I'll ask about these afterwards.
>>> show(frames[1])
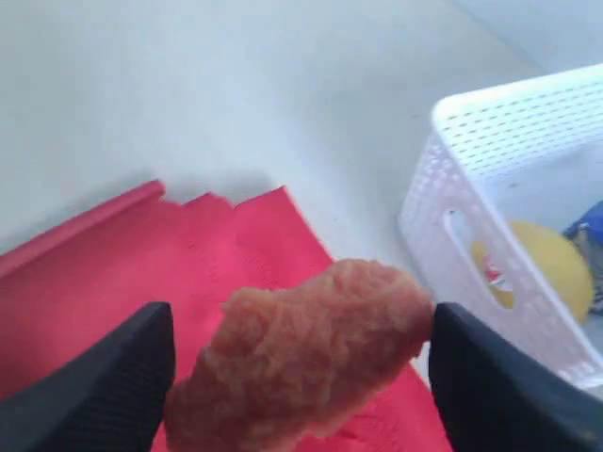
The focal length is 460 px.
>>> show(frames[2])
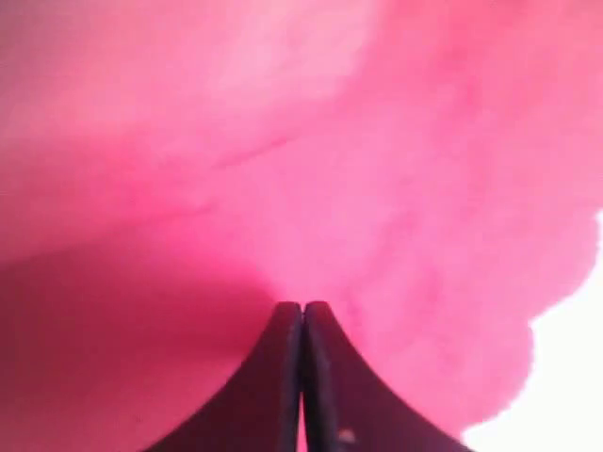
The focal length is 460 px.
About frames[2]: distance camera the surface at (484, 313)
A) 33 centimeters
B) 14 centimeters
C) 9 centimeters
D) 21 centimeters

B

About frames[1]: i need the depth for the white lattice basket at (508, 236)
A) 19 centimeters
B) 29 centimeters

A

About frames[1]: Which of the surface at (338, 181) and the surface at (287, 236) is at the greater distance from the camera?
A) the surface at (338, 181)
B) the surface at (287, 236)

A

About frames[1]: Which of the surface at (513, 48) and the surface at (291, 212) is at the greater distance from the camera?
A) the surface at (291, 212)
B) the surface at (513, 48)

B

